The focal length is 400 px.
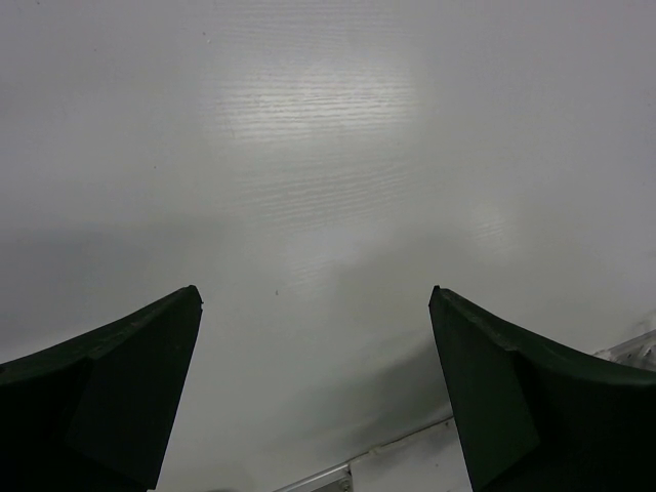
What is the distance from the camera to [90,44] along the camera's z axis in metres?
0.237

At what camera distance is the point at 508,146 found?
0.389 meters

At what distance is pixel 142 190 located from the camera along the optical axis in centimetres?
27.1

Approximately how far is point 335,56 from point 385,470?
0.416 m

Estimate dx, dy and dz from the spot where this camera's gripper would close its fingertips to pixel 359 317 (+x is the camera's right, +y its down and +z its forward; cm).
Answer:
(3.2, 4.7, 22.4)

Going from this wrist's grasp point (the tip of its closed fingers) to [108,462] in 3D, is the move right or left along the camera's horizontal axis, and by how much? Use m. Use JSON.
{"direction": "left", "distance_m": 0.043}

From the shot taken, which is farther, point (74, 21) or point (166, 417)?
point (74, 21)

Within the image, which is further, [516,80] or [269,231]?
[516,80]

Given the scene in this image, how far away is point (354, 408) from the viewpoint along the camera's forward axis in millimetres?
401

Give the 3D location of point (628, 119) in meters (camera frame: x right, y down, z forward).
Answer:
(0.335, -0.143, 0.448)

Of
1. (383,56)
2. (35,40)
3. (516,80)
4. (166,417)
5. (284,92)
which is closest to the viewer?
(166,417)

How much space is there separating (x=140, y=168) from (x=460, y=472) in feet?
1.625

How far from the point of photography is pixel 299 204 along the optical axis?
0.319 meters

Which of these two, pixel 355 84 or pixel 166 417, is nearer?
pixel 166 417

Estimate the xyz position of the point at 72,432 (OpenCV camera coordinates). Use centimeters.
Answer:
(-5.0, 3.6, 7.6)

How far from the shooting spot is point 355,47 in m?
0.302

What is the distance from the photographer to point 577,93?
0.407 m

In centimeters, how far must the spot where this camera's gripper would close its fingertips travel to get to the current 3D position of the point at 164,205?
17.6

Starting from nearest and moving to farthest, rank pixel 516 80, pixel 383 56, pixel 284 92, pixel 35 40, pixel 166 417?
1. pixel 166 417
2. pixel 35 40
3. pixel 284 92
4. pixel 383 56
5. pixel 516 80

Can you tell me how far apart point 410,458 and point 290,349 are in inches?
8.55

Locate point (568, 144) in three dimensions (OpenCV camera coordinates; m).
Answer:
(0.250, -0.108, 0.421)

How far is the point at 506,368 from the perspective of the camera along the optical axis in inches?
3.39

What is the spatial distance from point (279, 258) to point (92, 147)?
0.492 ft

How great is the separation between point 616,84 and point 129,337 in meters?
0.521

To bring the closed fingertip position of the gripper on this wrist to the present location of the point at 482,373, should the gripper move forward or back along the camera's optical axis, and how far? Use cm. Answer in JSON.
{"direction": "back", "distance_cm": 4.9}

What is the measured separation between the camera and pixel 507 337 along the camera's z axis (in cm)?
9.3

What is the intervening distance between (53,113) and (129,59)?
0.182 feet
